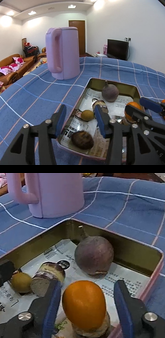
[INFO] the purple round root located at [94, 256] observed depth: 187 mm
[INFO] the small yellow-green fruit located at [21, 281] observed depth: 180 mm
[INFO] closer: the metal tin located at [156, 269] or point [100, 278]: the metal tin located at [156, 269]
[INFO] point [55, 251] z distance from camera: 247 mm
